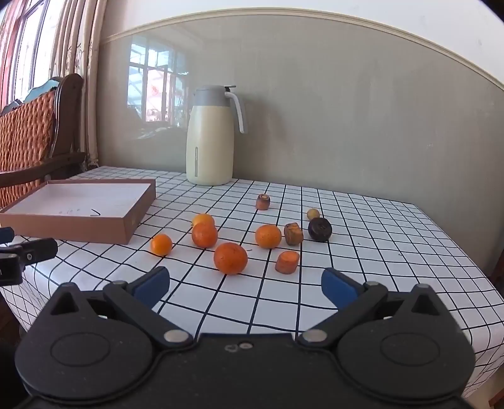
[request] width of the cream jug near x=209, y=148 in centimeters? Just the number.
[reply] 12.7
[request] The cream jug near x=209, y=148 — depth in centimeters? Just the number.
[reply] 58.4
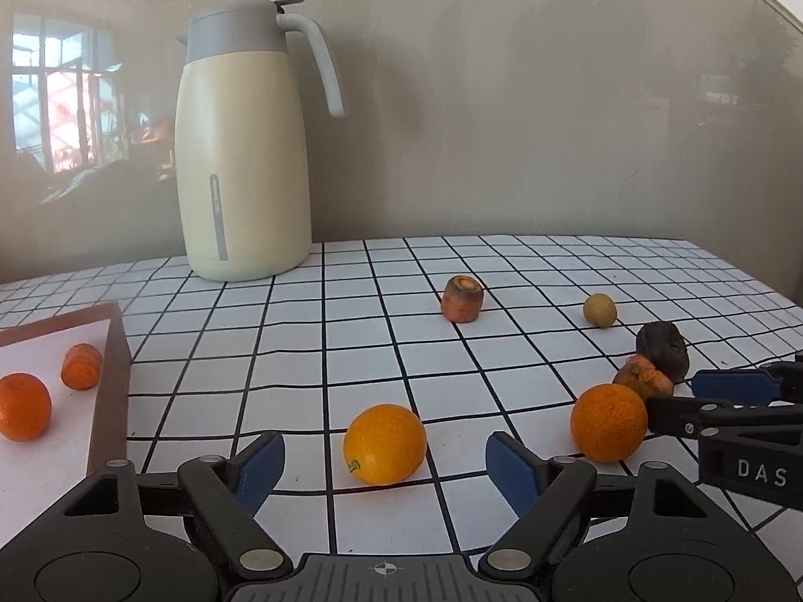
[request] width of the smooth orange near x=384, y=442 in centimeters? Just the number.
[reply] 3.6
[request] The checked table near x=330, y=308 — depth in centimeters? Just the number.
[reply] 32.9
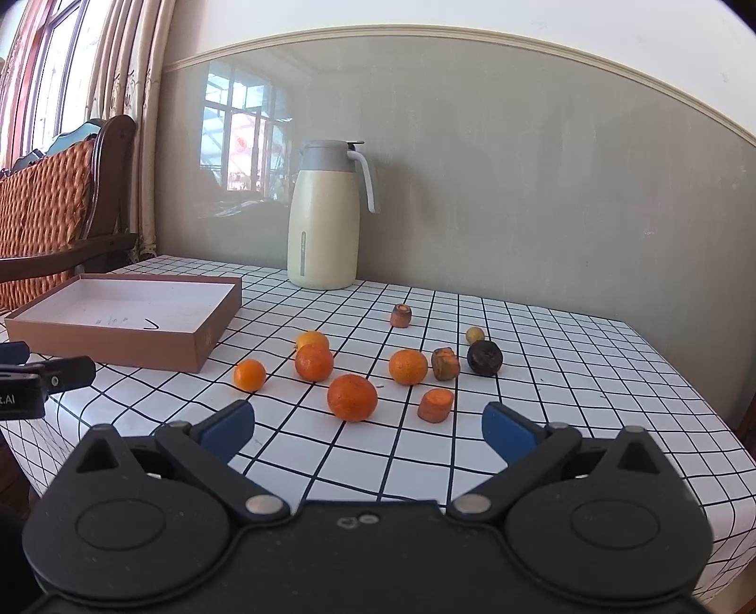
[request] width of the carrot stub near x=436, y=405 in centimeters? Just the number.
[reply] 2.9
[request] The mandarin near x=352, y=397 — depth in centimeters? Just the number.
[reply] 28.2
